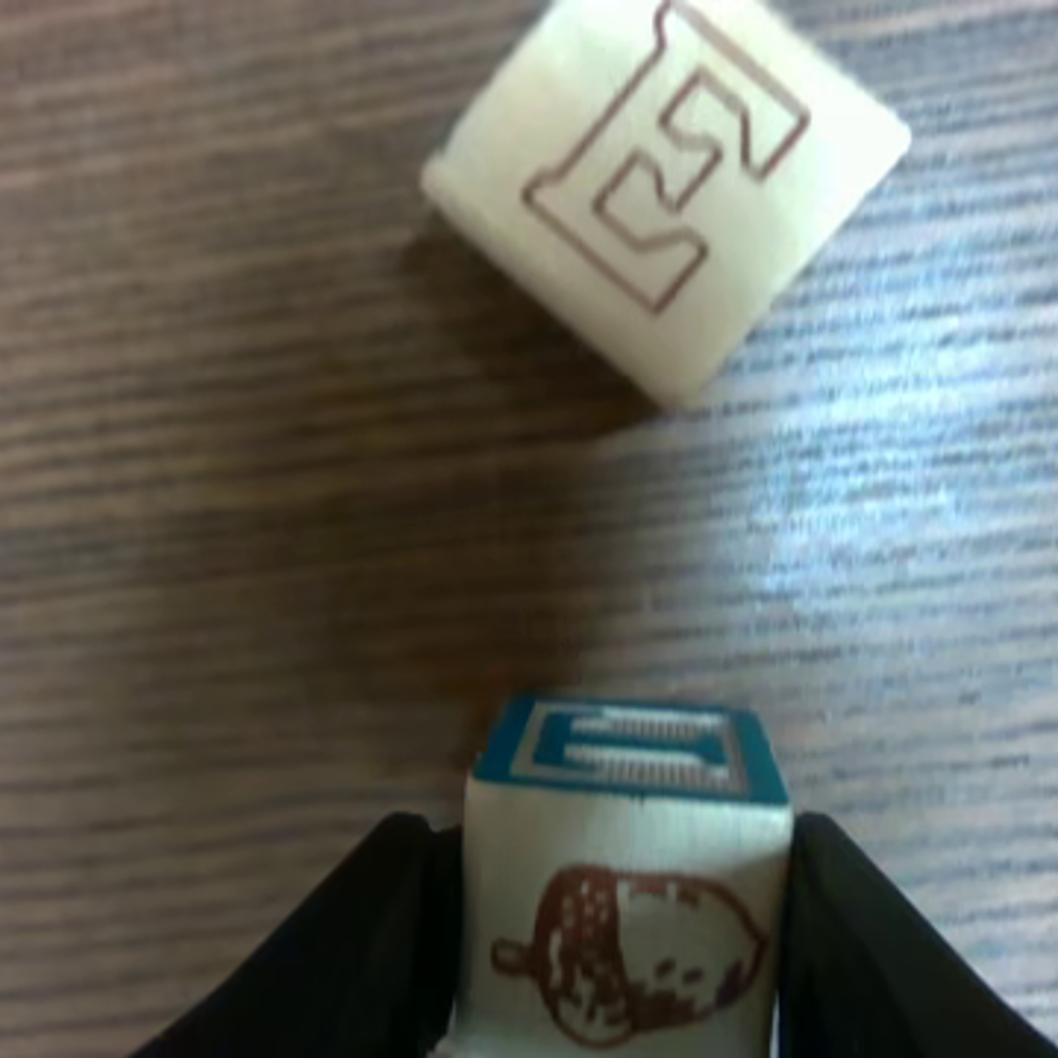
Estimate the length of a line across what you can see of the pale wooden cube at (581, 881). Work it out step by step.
Real span ~ 2.8 cm
Opposite edges: (464, 874), (784, 895)
Span in the image = sqrt((784 - 464)**2 + (895 - 874)**2) = 321 px
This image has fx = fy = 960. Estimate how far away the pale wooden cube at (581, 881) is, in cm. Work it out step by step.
Distance from the camera = focal length * real span / span in the image = 960 * 2.8 / 321 = 8.4 cm
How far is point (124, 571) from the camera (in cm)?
11.8
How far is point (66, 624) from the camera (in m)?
0.119
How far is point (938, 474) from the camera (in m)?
0.111
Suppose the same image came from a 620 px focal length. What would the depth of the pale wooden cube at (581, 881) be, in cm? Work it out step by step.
Distance from the camera = focal length * real span / span in the image = 620 * 2.8 / 321 = 5.4 cm
